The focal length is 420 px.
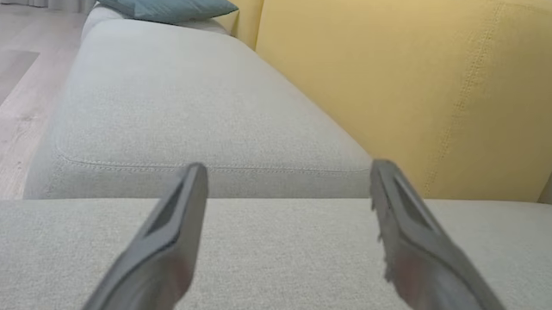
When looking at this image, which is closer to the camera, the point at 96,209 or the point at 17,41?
the point at 96,209

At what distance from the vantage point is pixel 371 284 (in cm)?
36.6

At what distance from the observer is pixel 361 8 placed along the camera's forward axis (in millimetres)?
938

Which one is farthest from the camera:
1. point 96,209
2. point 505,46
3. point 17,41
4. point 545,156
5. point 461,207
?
point 17,41

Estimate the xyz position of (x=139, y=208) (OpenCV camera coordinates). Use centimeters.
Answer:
(-13.9, 5.5, 43.6)

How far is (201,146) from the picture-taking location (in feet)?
2.121

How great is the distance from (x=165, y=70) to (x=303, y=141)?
0.376 metres

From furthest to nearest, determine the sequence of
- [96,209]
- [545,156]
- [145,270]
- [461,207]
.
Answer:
[545,156] → [461,207] → [96,209] → [145,270]

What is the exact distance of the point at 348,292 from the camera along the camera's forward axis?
350 millimetres

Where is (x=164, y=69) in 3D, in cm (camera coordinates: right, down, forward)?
(-24.0, -18.7, 91.4)

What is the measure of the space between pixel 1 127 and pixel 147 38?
0.563m

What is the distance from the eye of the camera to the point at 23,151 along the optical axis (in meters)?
1.210

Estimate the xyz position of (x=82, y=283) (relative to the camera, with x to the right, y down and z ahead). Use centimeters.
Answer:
(-14.2, 9.5, 31.4)

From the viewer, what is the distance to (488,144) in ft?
2.301

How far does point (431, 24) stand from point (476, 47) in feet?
0.352

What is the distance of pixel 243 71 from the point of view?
107.0 centimetres

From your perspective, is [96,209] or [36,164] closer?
[96,209]

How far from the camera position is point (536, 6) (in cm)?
65.1

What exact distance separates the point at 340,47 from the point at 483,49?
410mm

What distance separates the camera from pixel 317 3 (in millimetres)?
1151

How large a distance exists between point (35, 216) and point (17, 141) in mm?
1035

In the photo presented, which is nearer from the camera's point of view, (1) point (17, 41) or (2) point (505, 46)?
(2) point (505, 46)

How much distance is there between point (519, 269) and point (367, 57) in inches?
22.37
